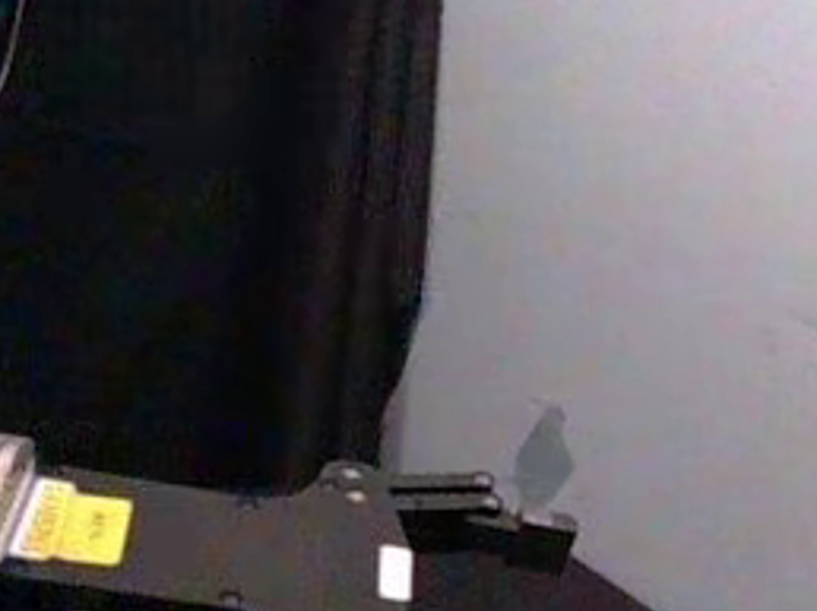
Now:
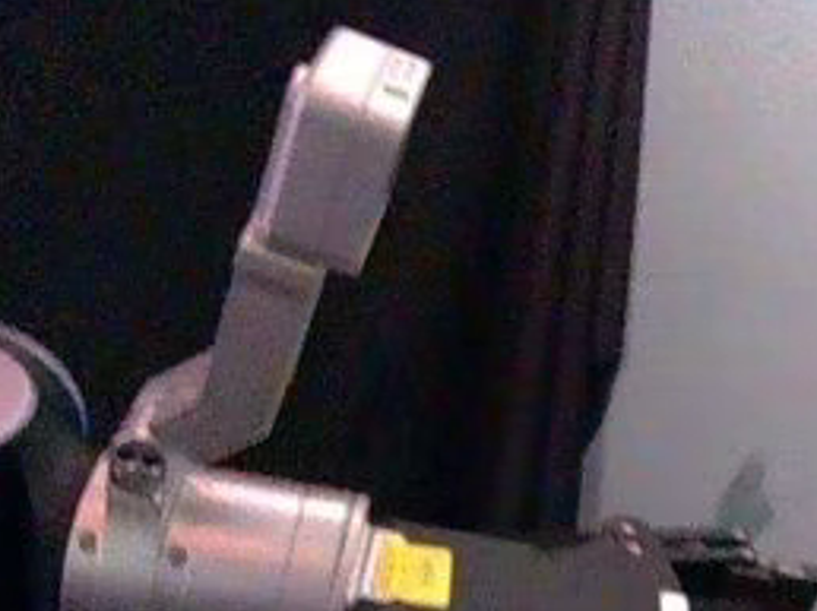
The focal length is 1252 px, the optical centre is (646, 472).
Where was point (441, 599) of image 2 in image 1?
[111, 558]
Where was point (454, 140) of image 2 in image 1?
[232, 63]
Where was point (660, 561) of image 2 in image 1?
[384, 511]
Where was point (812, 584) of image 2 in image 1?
[562, 533]
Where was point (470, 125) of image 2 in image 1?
[250, 46]
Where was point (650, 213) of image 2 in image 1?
[448, 147]
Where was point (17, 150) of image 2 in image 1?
out of view
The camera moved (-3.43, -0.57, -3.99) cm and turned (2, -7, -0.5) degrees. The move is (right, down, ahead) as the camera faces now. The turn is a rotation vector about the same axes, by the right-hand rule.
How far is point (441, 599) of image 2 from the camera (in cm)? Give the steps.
In image 1: (111, 558)
Lens distortion: small
With the camera's turn undone = (111, 558) rotated by (-2, 7, 0.5) degrees = (282, 594)
Parallax in x = 282 - 441 = -159 px
Pixels from centre = 282 - 646 = -364 px
Depth = (focal length * move right - pixels from centre * move ahead) / parallax = (1252 * (-3.43) - (-364) * (-3.99)) / (-159) = (-4294.36 - 1452.36) / (-159) = -5746.72 / (-159) = 36.1 cm
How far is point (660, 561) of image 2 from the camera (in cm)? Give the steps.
In image 1: (384, 511)
Lens distortion: small
With the camera's turn undone = (384, 511) rotated by (-2, 7, 0.5) degrees = (540, 552)
Parallax in x = 540 - 660 = -120 px
Pixels from centre = 540 - 646 = -106 px
Depth = (focal length * move right - pixels from centre * move ahead) / parallax = (1252 * (-3.43) - (-106) * (-3.99)) / (-120) = (-4294.36 - 422.94) / (-120) = -4717.3 / (-120) = 39.3 cm
